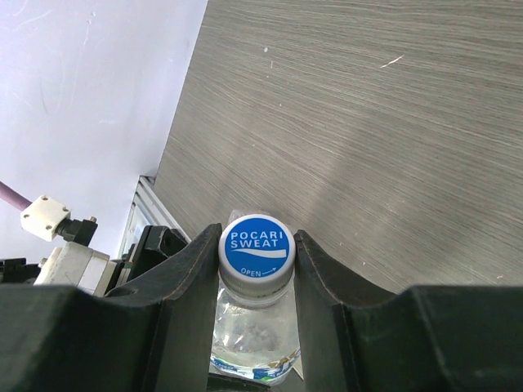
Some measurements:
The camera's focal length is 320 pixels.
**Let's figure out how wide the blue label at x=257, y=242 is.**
It measures about 2.5 centimeters.

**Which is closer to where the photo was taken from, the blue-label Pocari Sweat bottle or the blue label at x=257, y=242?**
The blue label is in front.

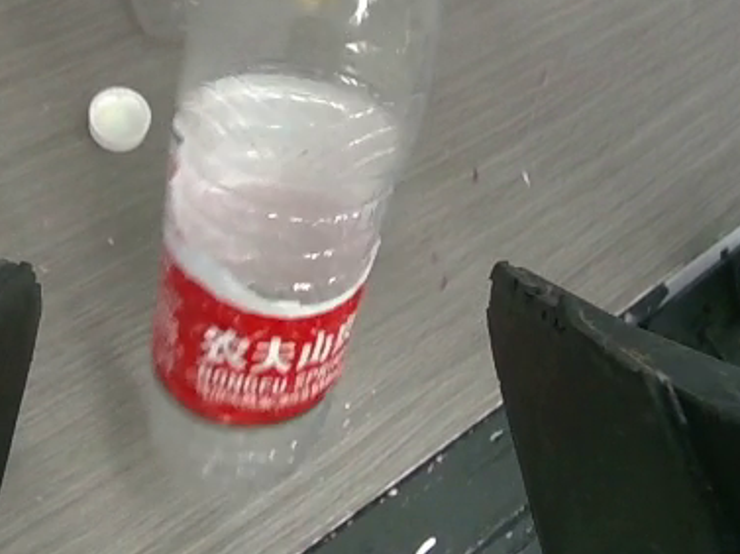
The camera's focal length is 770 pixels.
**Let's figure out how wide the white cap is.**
It measures about 3.0 centimeters.

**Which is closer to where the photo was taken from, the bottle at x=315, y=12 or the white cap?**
The bottle is in front.

